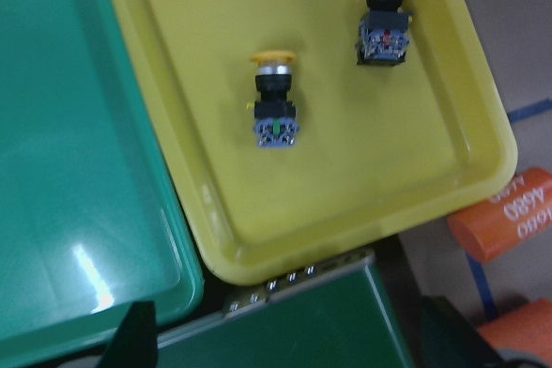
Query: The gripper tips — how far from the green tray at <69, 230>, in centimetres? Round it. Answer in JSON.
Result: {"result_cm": 26}
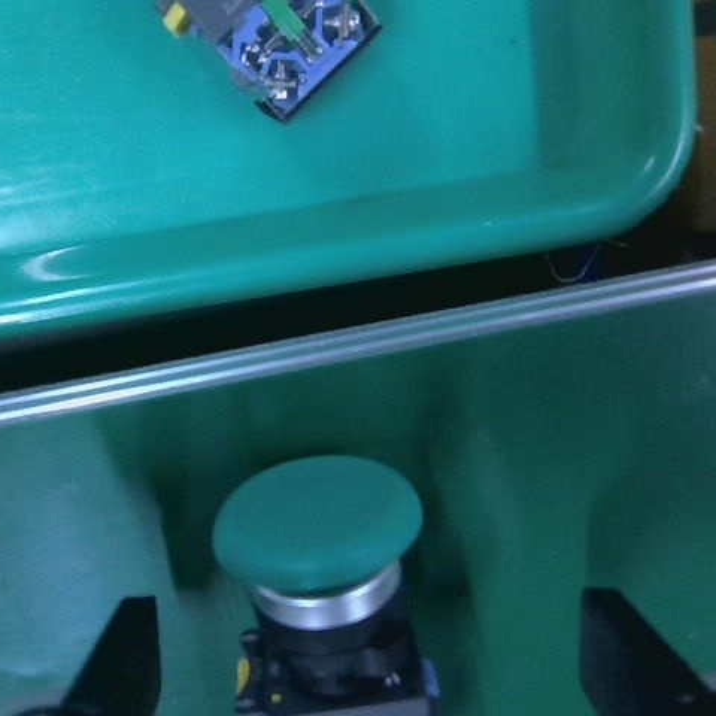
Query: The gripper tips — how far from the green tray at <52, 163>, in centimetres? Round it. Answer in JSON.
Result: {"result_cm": 14}
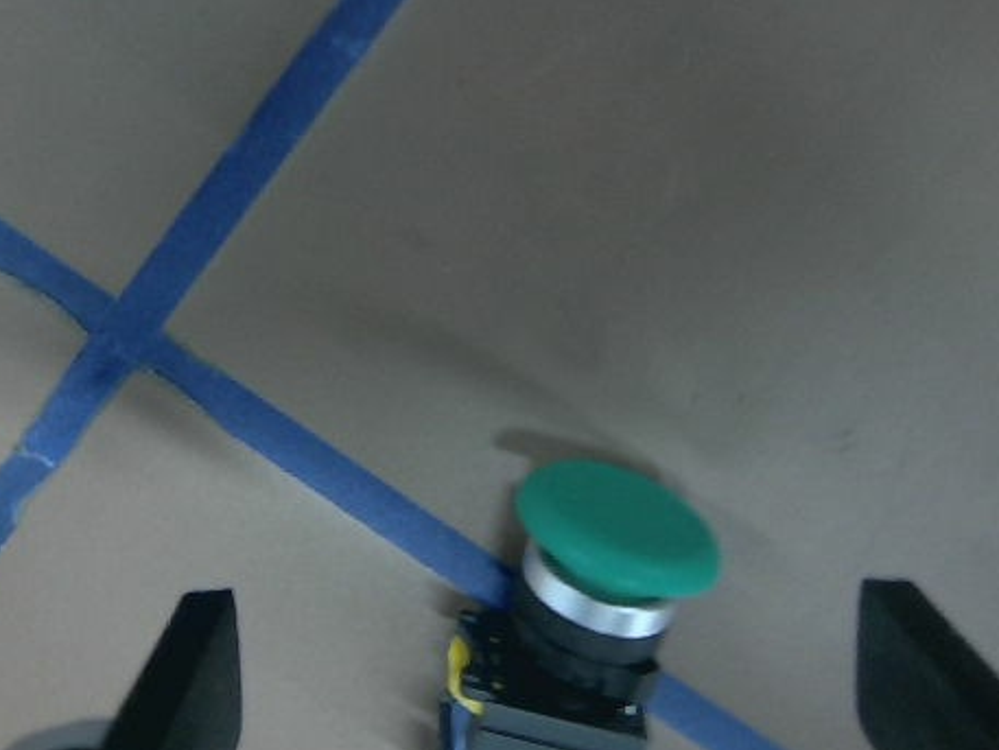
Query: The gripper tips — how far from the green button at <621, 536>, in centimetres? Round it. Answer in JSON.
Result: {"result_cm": 3}
